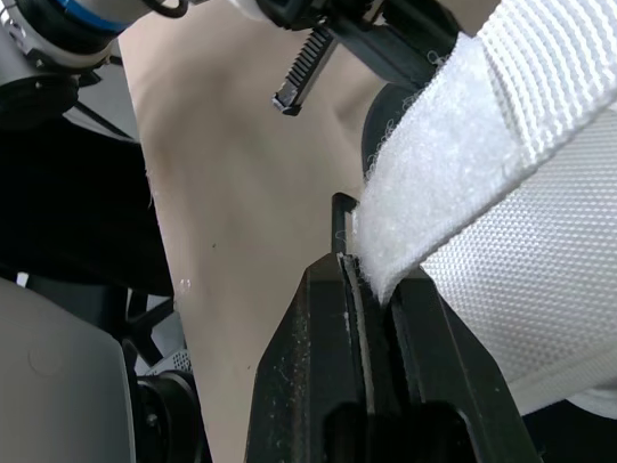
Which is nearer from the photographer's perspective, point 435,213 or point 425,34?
point 435,213

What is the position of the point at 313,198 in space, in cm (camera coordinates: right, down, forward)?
(0.2, -1.6, 22.4)

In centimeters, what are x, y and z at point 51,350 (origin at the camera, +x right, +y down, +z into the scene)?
(-14.9, 6.9, 26.2)

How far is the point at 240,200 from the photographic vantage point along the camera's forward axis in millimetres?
259

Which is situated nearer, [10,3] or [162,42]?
[10,3]

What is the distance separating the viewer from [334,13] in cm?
16.3

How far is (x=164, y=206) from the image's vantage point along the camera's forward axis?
0.308 m

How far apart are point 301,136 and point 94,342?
0.614ft

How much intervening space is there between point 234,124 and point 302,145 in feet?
0.206

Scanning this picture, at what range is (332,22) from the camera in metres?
0.165

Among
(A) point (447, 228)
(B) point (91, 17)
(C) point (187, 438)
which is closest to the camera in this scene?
(A) point (447, 228)

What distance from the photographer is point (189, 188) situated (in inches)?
11.54

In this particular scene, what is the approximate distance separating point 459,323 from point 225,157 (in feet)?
0.758

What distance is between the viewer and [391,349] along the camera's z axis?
0.064 metres

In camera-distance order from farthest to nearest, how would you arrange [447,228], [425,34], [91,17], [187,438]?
[187,438]
[91,17]
[425,34]
[447,228]

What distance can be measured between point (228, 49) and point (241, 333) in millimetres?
189

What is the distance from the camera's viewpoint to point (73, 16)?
0.246 metres

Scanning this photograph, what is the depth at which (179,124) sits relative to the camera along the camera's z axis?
0.318 m

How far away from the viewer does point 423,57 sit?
0.152 meters

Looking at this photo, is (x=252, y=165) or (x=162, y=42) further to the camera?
(x=162, y=42)

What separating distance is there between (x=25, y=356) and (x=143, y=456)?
108mm

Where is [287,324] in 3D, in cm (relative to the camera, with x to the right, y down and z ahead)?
(-0.3, 1.4, 6.8)
